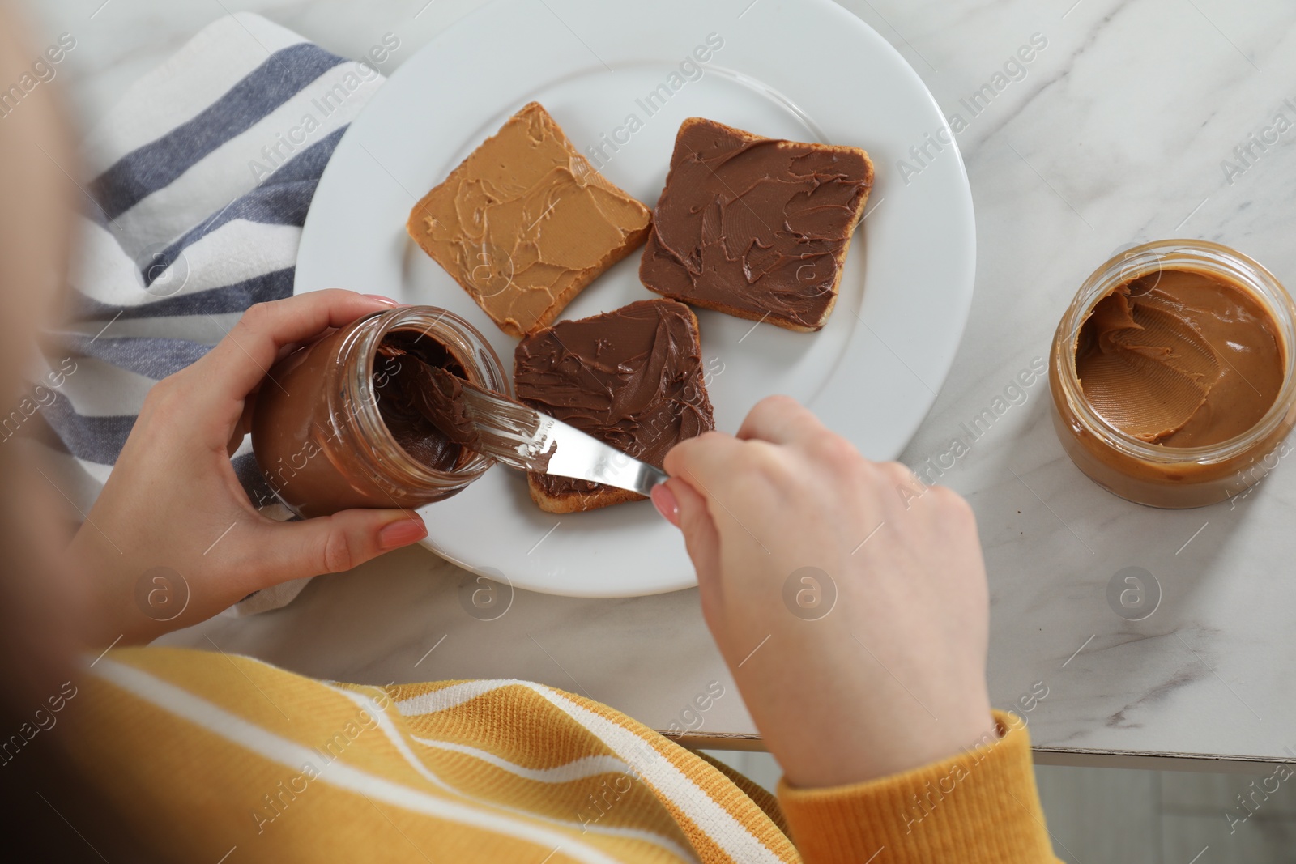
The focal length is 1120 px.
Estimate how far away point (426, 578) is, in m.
0.531
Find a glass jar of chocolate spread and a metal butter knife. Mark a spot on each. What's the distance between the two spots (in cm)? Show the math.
Glass jar of chocolate spread: pixel (371, 414), depth ~ 41.6 cm
Metal butter knife: pixel (535, 440), depth ~ 43.1 cm
Offset across the image ~ 6.0 cm
Depth offset = 43.1 - 41.6 = 1.5 cm
Distance = sqrt(offset across the image**2 + depth offset**2) = sqrt(6.0**2 + 1.5**2) = 6.2 cm
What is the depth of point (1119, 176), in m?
0.517
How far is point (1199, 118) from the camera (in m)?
0.515
